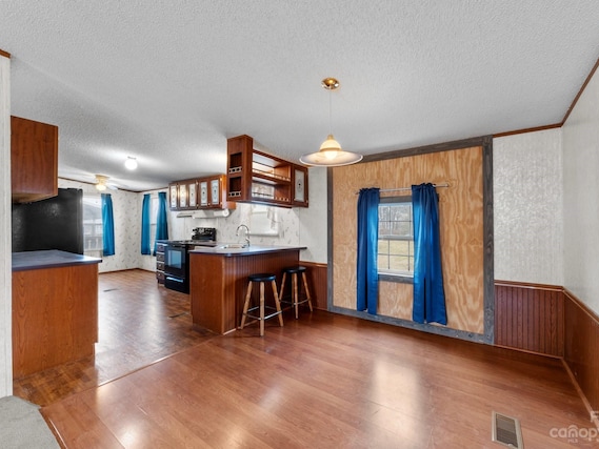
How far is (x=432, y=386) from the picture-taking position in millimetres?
2097

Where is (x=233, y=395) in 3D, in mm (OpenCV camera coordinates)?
(-487, 1278, 2005)

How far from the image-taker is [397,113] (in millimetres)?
2411

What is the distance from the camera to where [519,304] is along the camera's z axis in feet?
8.81

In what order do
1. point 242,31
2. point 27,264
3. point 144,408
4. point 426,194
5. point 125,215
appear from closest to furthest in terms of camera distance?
point 242,31 < point 144,408 < point 27,264 < point 426,194 < point 125,215

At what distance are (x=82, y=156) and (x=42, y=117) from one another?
1.82m

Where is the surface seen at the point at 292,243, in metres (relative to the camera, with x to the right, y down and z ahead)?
(-0.11, 0.33, 4.60)

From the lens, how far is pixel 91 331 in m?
2.71

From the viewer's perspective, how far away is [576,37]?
1.39 metres

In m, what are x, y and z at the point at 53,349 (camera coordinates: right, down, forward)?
(-2.19, 1.12, 2.48)

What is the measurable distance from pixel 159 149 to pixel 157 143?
29 centimetres

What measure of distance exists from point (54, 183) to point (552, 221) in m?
4.61

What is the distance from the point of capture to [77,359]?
2.61 m

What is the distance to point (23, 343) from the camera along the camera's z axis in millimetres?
2301

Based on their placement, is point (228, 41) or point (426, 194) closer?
point (228, 41)

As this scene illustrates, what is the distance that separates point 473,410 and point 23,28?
3.67 m

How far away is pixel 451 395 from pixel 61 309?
3.41 meters

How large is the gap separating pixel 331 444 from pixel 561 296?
260 cm

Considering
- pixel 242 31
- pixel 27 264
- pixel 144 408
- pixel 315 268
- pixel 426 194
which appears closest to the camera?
pixel 242 31

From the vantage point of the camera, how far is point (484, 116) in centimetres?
240

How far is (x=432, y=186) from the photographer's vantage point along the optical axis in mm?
3119

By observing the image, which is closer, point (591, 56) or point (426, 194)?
point (591, 56)

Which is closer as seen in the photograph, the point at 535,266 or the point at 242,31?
the point at 242,31
